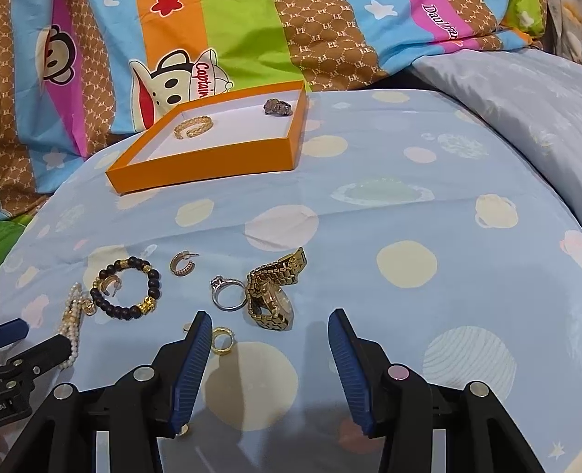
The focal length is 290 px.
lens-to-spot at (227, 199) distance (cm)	23
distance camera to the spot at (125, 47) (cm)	42
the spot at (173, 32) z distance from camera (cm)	43
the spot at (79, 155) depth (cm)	55
